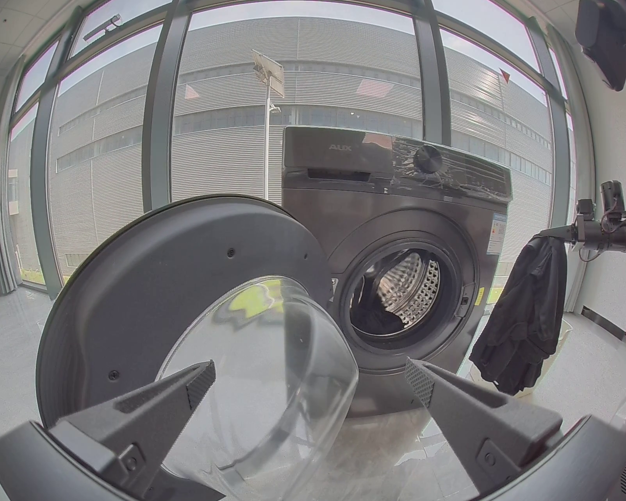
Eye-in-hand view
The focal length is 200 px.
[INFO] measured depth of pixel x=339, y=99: 92.6 centimeters.
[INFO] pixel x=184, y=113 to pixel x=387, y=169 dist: 118.0 centimeters.
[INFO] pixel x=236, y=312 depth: 17.9 centimeters.
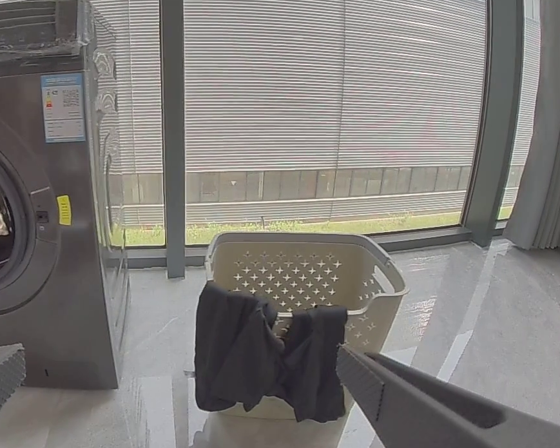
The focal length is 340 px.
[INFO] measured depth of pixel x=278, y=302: 88.4 centimeters.
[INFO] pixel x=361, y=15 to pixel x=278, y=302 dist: 107.8 centimeters.
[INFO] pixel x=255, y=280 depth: 84.7 centimeters.
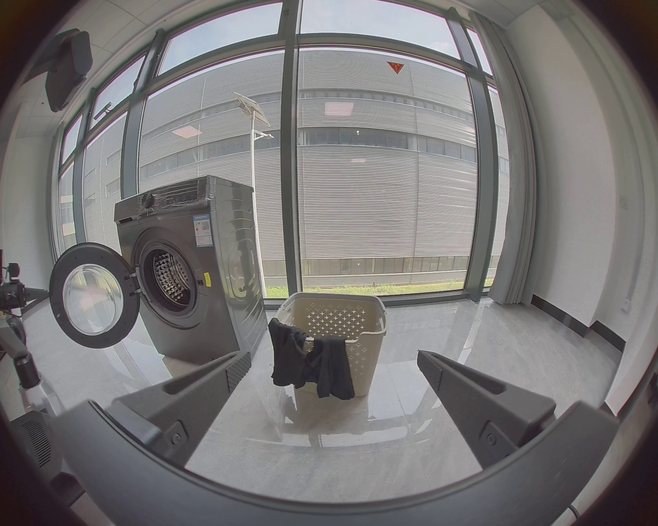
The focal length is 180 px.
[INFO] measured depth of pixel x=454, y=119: 96.4 centimeters.
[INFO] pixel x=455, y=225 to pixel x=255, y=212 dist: 150.8 centimeters.
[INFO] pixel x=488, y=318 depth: 100.7 centimeters.
